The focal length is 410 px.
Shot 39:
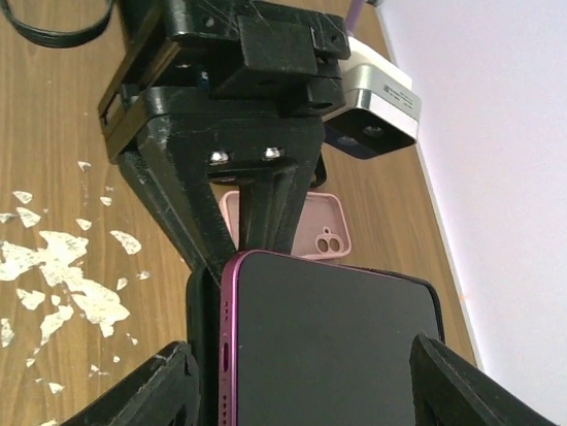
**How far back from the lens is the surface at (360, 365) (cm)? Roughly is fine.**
16

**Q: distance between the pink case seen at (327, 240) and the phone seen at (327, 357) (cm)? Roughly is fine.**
31

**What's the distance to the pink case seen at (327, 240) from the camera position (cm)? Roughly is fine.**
46

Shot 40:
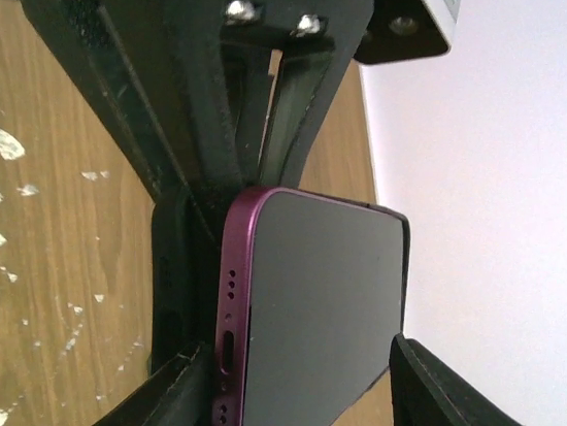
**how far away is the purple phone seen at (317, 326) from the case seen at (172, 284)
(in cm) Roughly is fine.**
4

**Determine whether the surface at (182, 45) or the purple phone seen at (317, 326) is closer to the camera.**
surface at (182, 45)

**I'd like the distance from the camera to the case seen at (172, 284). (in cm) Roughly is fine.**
9

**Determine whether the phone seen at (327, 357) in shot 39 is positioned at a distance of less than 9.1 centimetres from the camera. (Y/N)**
N

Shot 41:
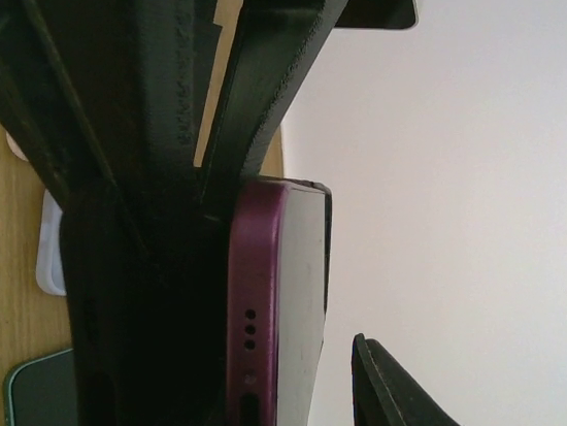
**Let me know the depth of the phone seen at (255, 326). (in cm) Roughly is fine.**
6

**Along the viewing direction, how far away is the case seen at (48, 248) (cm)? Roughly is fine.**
25

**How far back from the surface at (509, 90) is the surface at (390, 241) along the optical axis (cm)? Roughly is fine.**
7

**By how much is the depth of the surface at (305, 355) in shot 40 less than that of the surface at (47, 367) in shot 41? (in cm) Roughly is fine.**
15

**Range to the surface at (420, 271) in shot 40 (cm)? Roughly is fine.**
55

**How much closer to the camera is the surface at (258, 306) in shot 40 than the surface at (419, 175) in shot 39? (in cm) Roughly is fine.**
52

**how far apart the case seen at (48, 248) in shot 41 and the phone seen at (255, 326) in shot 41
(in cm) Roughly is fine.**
23

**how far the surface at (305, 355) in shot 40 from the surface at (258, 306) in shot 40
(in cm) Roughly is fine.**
3

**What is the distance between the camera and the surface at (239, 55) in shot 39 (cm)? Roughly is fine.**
11

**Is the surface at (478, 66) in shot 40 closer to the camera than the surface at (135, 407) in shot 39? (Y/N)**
N

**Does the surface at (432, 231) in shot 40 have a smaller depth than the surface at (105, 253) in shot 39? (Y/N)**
N

